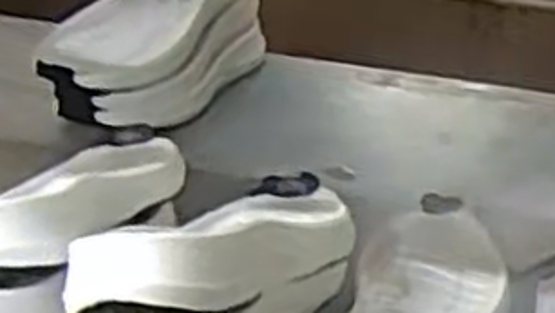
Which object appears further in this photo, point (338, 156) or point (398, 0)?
point (398, 0)

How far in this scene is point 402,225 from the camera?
0.851m

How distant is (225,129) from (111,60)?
0.388 feet

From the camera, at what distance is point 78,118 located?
1049 millimetres

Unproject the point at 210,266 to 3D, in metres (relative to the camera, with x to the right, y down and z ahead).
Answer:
(-0.032, 0.053, 0.574)

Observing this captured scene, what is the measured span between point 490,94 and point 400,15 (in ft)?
2.568

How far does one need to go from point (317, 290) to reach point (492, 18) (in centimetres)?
123.8

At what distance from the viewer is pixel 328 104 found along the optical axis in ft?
3.784

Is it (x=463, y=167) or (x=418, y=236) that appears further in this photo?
(x=463, y=167)

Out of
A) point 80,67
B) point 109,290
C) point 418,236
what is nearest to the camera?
point 109,290

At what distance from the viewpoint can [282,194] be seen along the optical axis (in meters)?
0.830

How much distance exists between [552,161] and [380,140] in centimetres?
15.8

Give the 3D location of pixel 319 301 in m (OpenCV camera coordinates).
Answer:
(0.025, 0.088, 0.720)

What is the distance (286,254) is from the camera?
2.181 ft

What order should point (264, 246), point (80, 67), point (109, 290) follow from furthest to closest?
1. point (80, 67)
2. point (264, 246)
3. point (109, 290)

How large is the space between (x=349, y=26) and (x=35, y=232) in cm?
138.5

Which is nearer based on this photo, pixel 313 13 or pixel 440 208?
pixel 440 208

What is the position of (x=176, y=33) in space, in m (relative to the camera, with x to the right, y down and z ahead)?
(-0.093, -0.113, 1.118)

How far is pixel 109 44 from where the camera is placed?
1100 millimetres

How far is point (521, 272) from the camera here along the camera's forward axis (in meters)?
0.830

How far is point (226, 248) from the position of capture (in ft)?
1.916

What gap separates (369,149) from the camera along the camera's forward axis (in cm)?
106.2

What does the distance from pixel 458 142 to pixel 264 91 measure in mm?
207
